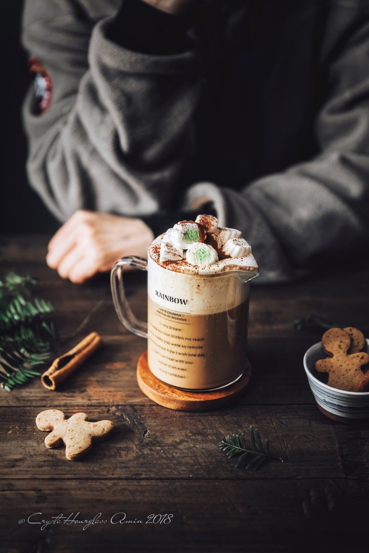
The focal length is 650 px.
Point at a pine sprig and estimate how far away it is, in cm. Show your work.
Position in the image: (247, 450)
Edges: (220, 442), (282, 459)
Apparent size = √((282 − 220)² + (459 − 442)²) = 64 px
Actual size ≈ 5.1 cm
Distance = focal length × actual size / apparent size = 650 × 5.1 / 64 = 51.8 cm
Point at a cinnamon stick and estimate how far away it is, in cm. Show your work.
Position in the image: (70, 361)
Edges: (44, 385), (99, 335)
Apparent size = √((99 − 44)² + (385 − 335)²) = 74 px
Actual size ≈ 6.9 cm
Distance = focal length × actual size / apparent size = 650 × 6.9 / 74 = 60.6 cm
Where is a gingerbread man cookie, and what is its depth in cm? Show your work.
Position in the image: (72, 432)
Edges: (36, 425), (106, 437)
Apparent size = √((106 − 36)² + (437 − 425)²) = 71 px
Actual size ≈ 5.6 cm
Distance = focal length × actual size / apparent size = 650 × 5.6 / 71 = 51.3 cm
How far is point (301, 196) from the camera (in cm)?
79.2
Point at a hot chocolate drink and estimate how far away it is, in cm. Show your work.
Position in the image: (199, 304)
Edges: (194, 389), (202, 215)
Apparent size = √((202 − 194)² + (389 − 215)²) = 174 px
Actual size ≈ 14.0 cm
Distance = focal length × actual size / apparent size = 650 × 14.0 / 174 = 52.3 cm
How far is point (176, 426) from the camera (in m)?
0.54
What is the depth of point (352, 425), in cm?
53.6
